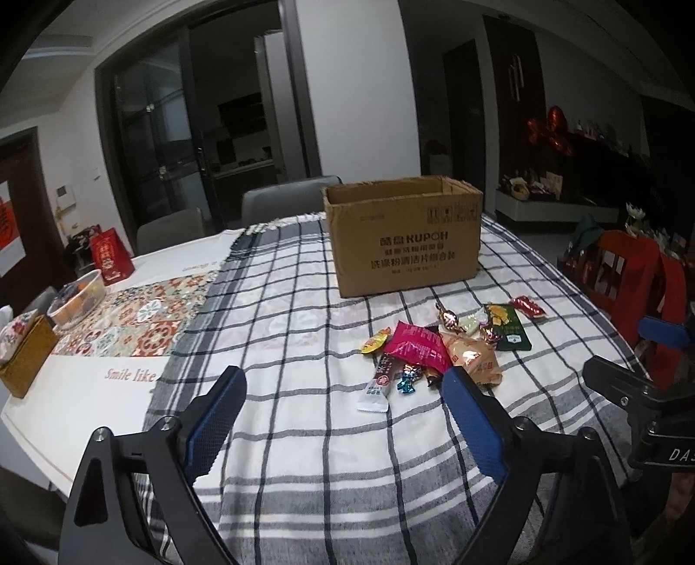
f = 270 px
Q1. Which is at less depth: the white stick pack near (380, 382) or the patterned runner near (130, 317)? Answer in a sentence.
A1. The white stick pack is closest.

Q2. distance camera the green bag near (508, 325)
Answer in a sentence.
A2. The green bag near (508, 325) sits about 298 millimeters away.

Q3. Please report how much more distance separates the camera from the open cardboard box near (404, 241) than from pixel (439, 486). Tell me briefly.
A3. Approximately 188 millimeters.

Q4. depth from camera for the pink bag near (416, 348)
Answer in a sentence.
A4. I'd estimate 268 millimeters.

